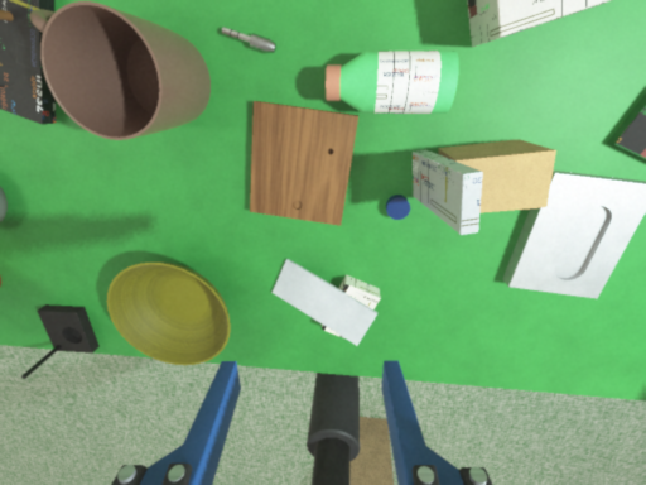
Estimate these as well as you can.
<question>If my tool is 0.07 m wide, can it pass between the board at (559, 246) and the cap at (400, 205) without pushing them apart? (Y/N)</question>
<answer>Y</answer>
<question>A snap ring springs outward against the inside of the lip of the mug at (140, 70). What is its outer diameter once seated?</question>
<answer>about 0.09 m</answer>
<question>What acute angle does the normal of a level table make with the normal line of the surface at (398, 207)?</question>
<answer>about 0 degrees</answer>
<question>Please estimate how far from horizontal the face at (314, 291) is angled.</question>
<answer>about 16 degrees</answer>
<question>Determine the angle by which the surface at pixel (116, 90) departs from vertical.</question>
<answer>about 3 degrees</answer>
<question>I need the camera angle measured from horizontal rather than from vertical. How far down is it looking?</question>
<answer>about 65 degrees</answer>
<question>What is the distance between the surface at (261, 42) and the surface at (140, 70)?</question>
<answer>about 0.13 m</answer>
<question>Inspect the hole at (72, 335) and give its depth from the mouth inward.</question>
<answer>about 0.01 m</answer>
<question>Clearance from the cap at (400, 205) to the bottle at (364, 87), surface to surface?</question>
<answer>about 0.09 m</answer>
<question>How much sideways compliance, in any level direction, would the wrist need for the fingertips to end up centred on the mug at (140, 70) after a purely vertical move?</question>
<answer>about 0.22 m</answer>
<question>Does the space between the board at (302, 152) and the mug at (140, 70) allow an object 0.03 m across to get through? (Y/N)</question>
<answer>Y</answer>
